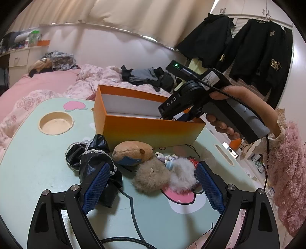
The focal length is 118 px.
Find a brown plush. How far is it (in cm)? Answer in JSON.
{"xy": [132, 151], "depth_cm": 12.8}
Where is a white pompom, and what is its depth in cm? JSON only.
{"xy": [182, 177], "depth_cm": 14.4}
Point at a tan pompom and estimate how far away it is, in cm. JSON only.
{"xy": [150, 177], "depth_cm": 12.5}
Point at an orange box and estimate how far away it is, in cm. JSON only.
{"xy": [153, 132], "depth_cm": 17.8}
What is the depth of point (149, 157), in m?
0.15
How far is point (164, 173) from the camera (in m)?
0.14
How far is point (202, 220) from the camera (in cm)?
11.5
